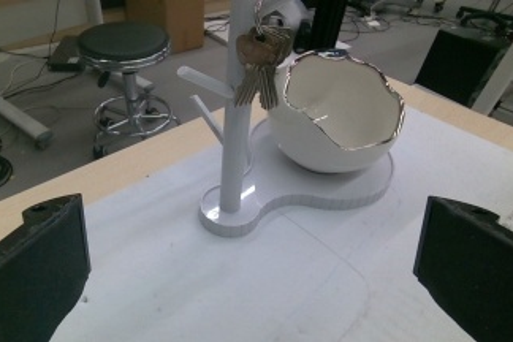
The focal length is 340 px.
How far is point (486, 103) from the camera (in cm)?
168.1
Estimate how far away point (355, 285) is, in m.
0.287
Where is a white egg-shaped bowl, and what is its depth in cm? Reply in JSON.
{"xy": [336, 117], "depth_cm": 39.2}
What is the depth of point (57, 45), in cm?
216.5
